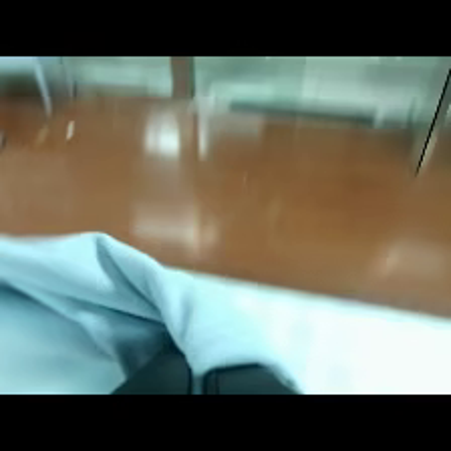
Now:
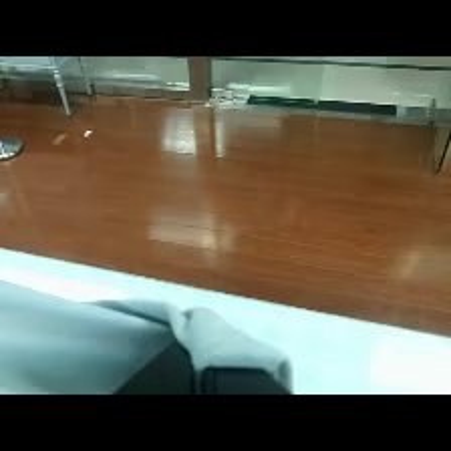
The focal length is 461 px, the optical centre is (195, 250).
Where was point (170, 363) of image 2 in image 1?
on the gripper
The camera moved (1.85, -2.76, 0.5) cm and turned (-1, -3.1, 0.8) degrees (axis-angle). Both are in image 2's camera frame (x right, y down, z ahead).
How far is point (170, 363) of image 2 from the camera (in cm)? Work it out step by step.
Same point in image 1: it moves with the camera, so can't triangulate
Estimated depth ≈ 15.3 cm
